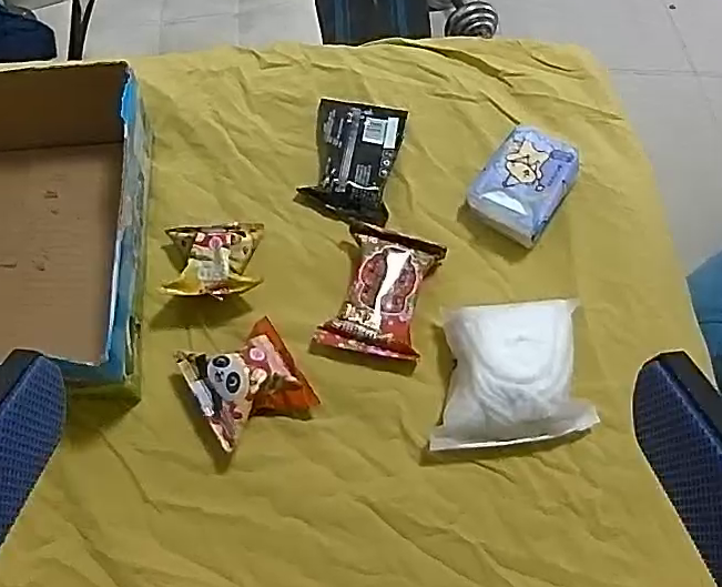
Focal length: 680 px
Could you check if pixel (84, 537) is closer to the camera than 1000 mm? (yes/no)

yes

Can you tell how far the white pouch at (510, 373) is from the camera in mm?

about 486 mm

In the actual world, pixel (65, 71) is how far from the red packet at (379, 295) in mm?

about 317 mm

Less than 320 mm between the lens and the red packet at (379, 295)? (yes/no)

no

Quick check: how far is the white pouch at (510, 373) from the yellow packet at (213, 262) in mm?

about 242 mm

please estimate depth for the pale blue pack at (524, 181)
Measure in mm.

about 575 mm

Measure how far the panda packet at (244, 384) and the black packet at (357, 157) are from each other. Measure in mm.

about 237 mm

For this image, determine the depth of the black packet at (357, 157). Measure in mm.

about 604 mm

